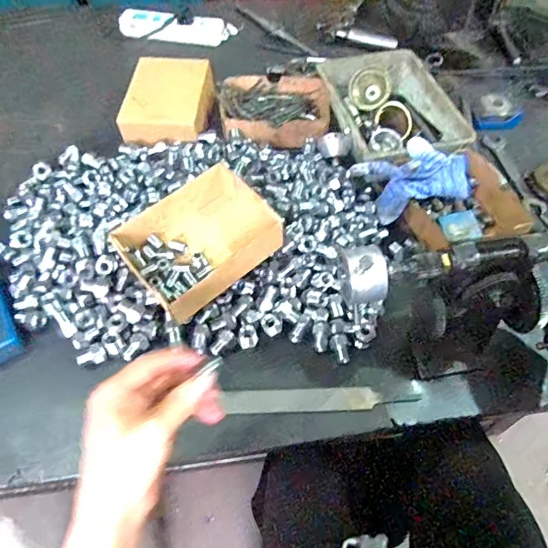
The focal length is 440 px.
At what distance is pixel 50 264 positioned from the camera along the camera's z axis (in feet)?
1.749

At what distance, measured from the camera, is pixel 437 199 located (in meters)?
0.617

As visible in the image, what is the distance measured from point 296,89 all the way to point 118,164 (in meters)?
0.323

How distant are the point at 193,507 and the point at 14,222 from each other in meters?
0.666

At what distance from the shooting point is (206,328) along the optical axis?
501 mm

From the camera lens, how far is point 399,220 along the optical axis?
0.623 m

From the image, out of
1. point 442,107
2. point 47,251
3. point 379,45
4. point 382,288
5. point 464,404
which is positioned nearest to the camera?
point 382,288

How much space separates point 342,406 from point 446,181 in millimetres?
348

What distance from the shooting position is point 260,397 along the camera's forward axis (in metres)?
0.481

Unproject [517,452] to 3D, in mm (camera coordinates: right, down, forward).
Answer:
(604, 442, 1060)

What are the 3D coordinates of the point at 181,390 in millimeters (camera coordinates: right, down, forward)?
(-65, 82, 309)

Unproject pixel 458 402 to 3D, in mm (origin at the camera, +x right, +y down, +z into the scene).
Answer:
(201, 140, 470)

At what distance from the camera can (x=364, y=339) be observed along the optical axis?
0.484m

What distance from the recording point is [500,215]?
24.29 inches

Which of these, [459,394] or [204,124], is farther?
[204,124]

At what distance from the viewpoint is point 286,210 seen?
0.572 meters

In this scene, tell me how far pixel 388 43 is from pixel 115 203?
0.641 metres

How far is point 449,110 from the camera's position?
26.67 inches

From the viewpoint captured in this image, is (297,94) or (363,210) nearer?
(363,210)

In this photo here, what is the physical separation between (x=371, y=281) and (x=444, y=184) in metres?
0.333

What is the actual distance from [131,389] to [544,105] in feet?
2.957

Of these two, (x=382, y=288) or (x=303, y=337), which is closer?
(x=382, y=288)

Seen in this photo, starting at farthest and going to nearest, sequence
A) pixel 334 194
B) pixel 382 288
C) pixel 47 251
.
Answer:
pixel 334 194, pixel 47 251, pixel 382 288
